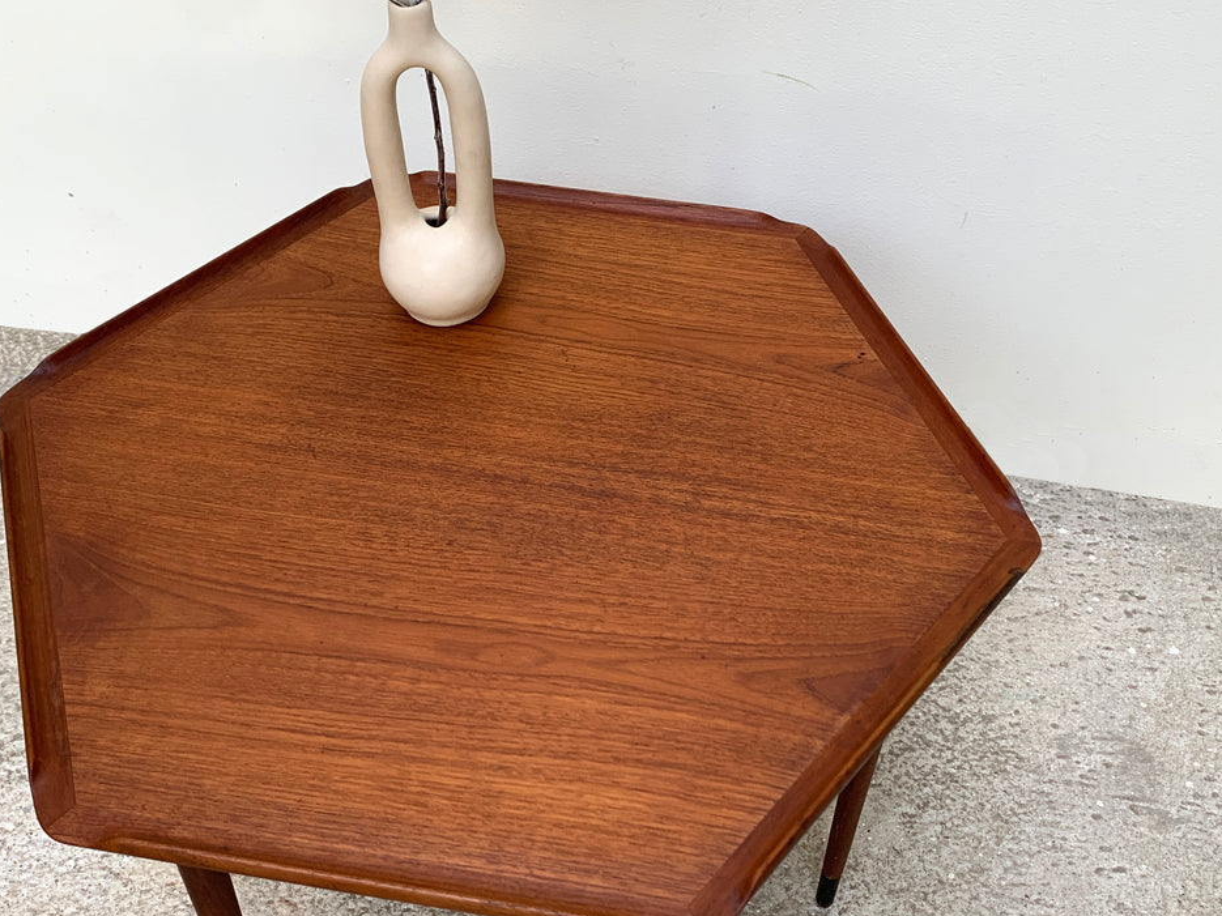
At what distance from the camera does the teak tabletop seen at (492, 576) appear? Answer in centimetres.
Looks like 112 centimetres.
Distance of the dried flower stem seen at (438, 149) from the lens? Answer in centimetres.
Looks like 132 centimetres.
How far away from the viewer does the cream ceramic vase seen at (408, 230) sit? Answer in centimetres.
It's roughly 125 centimetres from the lens.
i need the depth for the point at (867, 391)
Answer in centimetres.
The depth is 126 centimetres.
